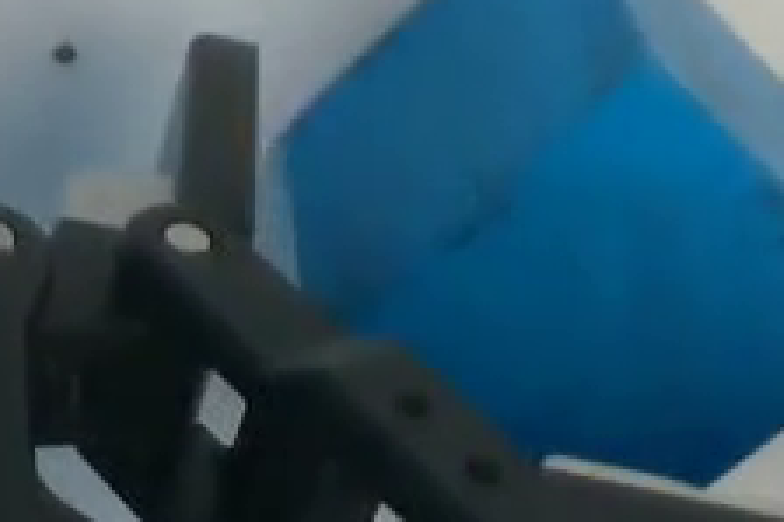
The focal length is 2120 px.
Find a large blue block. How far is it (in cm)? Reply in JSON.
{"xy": [561, 194], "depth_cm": 22.2}
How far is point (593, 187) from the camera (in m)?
0.222
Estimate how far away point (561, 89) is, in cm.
22.4
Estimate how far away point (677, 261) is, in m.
0.227
